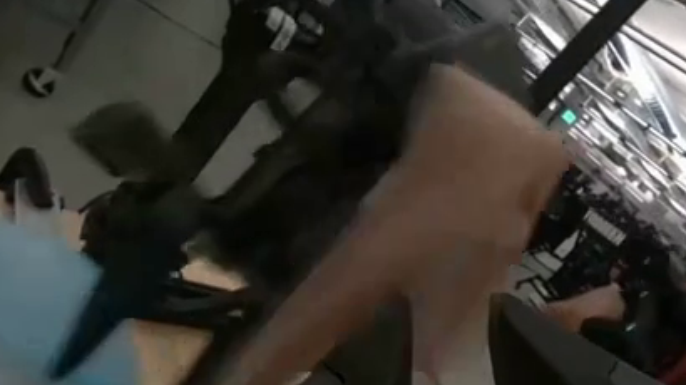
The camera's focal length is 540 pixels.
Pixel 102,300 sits 23.8 cm from the camera.
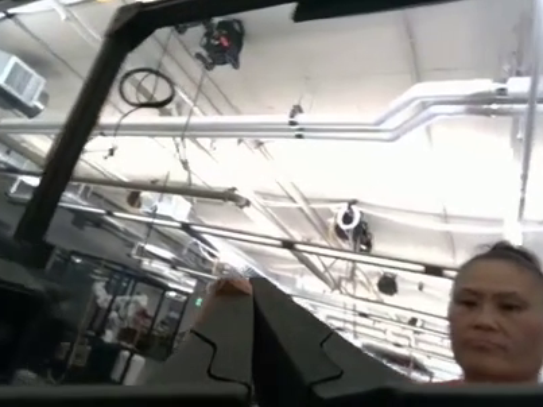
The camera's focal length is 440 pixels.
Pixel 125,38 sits 71.5 cm from the camera.
